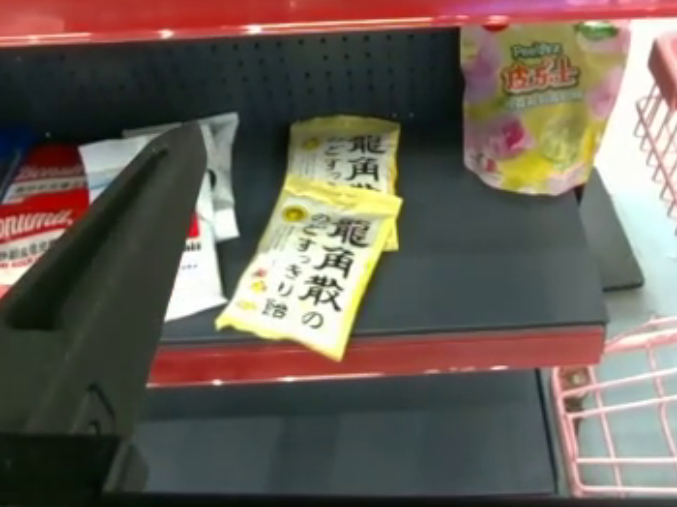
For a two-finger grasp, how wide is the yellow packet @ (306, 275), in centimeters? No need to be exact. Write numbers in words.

twelve centimetres

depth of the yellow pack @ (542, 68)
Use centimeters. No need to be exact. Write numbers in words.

sixty-five centimetres

